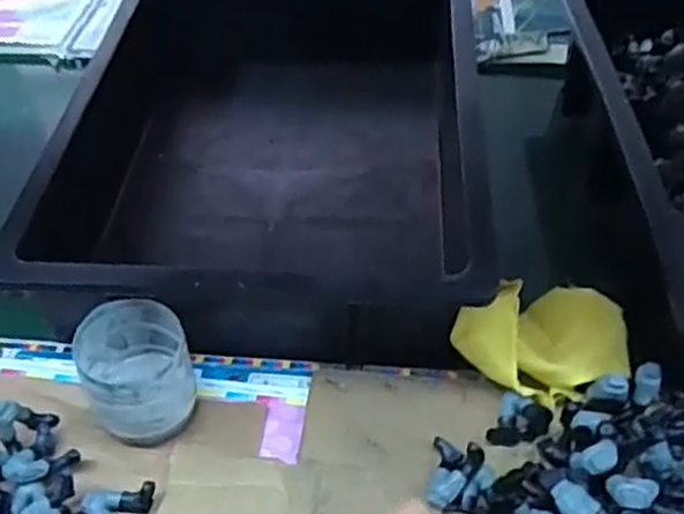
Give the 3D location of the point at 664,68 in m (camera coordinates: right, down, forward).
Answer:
(0.262, -0.150, 0.652)

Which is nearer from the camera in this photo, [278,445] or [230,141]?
[278,445]

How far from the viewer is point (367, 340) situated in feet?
1.543

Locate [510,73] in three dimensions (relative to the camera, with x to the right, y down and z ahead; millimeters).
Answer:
(168, -182, 799)

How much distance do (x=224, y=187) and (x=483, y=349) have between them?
0.286 metres

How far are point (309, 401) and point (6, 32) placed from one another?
632 mm

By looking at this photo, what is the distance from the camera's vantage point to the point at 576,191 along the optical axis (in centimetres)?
65.8

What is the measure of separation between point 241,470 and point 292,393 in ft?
0.214

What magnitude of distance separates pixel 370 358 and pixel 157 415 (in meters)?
0.140

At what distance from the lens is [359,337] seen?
47.3 centimetres

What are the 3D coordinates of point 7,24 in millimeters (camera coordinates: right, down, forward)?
(-388, -265, 880)

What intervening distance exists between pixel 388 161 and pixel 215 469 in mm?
325

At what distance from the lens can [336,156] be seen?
0.668 metres

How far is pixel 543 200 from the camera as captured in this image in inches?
29.77

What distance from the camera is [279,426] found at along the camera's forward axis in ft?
1.513

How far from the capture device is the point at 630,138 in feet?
1.730

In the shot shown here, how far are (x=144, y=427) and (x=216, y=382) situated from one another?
6.3 centimetres

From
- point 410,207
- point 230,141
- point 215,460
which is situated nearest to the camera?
point 215,460

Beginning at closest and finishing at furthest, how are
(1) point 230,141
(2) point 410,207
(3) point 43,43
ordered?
1. (2) point 410,207
2. (1) point 230,141
3. (3) point 43,43

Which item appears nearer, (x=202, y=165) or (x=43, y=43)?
(x=202, y=165)

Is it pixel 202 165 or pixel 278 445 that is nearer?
pixel 278 445

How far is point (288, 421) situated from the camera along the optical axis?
464 mm

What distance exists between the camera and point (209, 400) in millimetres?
476
